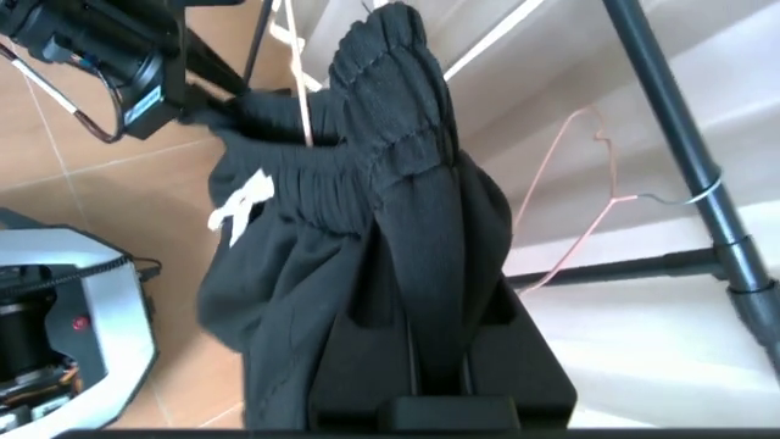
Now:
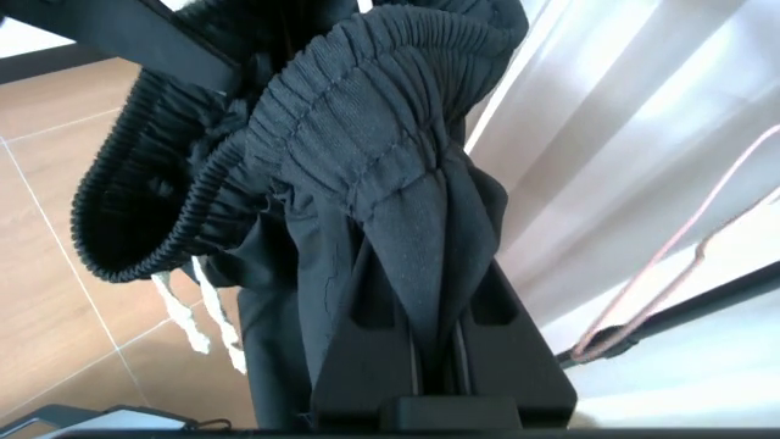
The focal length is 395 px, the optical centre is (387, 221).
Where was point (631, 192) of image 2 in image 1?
[535, 184]
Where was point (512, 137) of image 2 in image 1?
[465, 103]
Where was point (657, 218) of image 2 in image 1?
[545, 211]
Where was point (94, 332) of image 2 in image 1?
[45, 152]
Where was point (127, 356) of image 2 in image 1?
[75, 183]
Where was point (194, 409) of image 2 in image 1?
[131, 245]
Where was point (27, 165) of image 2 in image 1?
out of view
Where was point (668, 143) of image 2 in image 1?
[571, 158]
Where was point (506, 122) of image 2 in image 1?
[464, 89]
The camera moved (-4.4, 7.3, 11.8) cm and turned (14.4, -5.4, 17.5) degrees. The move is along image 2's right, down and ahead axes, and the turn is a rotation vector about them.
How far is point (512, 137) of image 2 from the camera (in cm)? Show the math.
In image 1: (465, 103)
Lens distortion: small
With the camera's turn undone = (465, 103) rotated by (-14.4, 5.4, -17.5) degrees = (476, 180)
Parallax in y = 180 - 137 = 43 px
Pixels from centre = 180 - 221 = -41 px
Depth = (focal length × move down - pixels from centre × move ahead) / parallax = (395 × 7.3 - (-41) × 11.8) / 43 = (2883.5 - (-483.8)) / 43 = 3367.3 / 43 = 78.3 cm
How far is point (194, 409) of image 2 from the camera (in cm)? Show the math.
In image 1: (131, 245)
Lens distortion: small
With the camera's turn undone = (131, 245) rotated by (-14.4, 5.4, -17.5) degrees = (199, 416)
Parallax in y = 416 - 409 = 7 px, too small to triangulate
Estimated depth ≈ 105.8 cm
